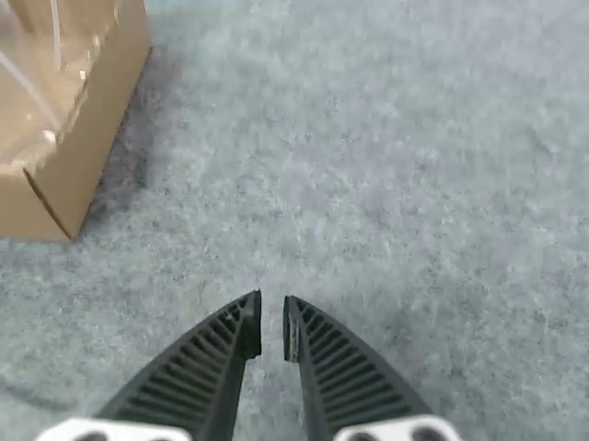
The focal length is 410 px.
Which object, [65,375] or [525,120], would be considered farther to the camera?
[525,120]

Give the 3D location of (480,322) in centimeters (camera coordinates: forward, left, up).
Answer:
(19.4, -8.3, -4.7)

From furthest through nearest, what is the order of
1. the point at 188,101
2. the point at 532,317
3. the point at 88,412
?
the point at 188,101 → the point at 532,317 → the point at 88,412

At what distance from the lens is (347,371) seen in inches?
3.70

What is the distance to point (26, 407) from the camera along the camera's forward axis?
159mm

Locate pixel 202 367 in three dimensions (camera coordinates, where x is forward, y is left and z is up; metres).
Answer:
(0.095, 0.023, -0.033)

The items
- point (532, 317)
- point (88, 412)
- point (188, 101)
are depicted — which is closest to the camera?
point (88, 412)

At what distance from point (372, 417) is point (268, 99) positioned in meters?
0.215

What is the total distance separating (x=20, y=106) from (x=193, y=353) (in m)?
0.210

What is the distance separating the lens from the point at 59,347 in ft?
0.559

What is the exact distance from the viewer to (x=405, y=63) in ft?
0.932

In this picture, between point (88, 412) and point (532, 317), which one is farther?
point (532, 317)

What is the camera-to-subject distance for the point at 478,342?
189 millimetres

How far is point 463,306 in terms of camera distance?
7.76 inches

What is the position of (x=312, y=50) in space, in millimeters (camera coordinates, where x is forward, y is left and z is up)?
(285, -6, 117)

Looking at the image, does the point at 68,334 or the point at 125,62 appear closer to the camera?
the point at 68,334

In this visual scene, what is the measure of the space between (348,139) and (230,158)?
0.071 meters

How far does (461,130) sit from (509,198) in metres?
0.053

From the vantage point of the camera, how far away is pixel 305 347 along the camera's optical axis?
0.104 m

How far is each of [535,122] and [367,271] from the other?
0.158 m

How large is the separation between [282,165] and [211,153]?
0.132 feet

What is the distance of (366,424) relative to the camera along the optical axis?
0.080 m

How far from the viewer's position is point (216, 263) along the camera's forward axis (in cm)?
19.7
